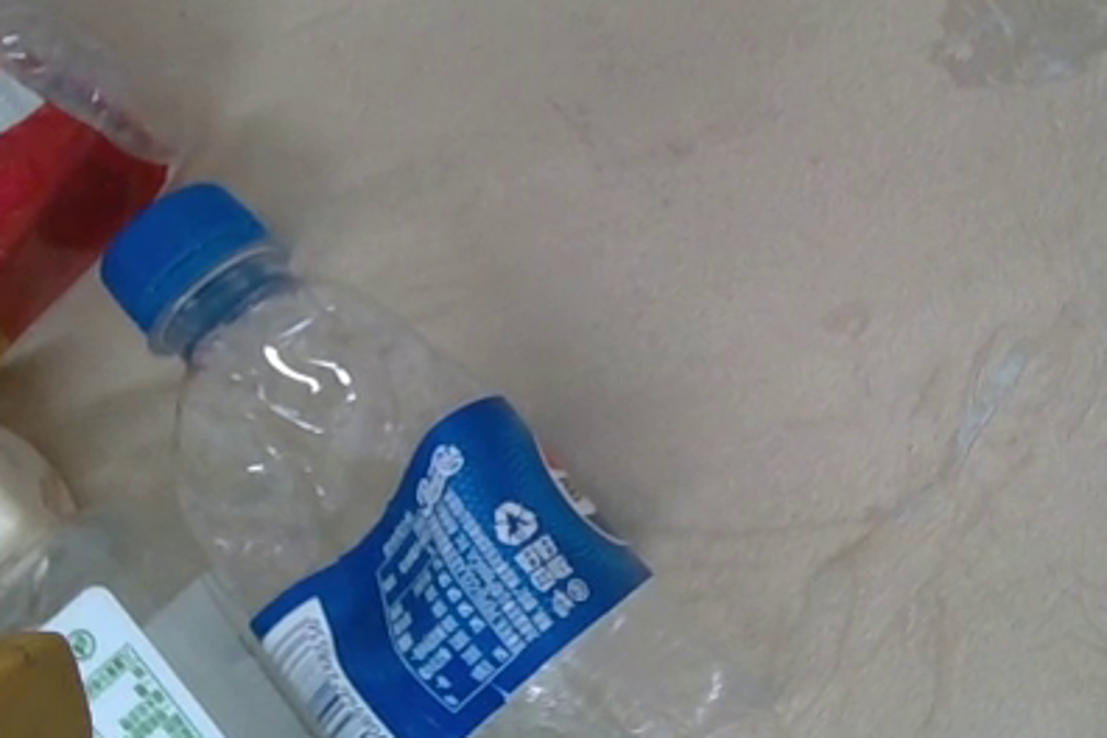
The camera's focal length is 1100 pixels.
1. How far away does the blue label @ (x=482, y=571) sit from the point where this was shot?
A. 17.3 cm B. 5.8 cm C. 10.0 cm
A
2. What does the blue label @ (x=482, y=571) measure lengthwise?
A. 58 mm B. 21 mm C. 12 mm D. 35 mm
A
